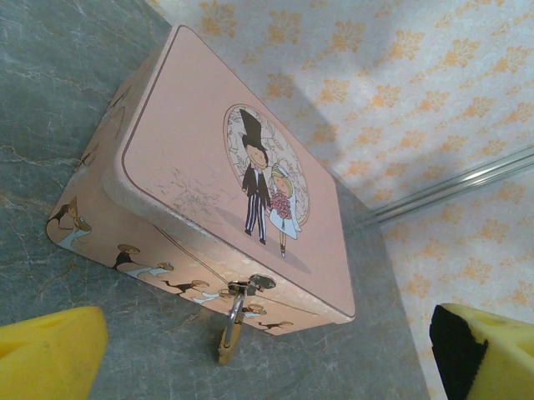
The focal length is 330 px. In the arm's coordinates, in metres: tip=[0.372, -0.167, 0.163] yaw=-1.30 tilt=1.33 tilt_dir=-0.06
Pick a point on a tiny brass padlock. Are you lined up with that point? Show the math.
Tiny brass padlock: at (229, 334)
Going straight down, the gripper lands at: (31, 390)
Offset right in the picture: about 0.103 m
Offset up in the picture: about 0.047 m
Picture right, in the arm's axes = (cos(yaw), sin(yaw)) = (cos(-1.30), sin(-1.30)) = (0.267, -0.964)
Picture up, in the arm's axes = (-sin(yaw), cos(yaw)) = (0.964, 0.267)
Move = offset right * picture right + offset up * picture up = 0.103 * (0.267, -0.964) + 0.047 * (0.964, 0.267) = (0.073, -0.087) m
Target = tip + move = (0.372, -0.167) + (0.073, -0.087) = (0.445, -0.254) m
Distance to move = sqrt(0.073^2 + (-0.087)^2) = 0.114 m
Lined up (within 0.02 m)? 0.114 >= 0.02, so no
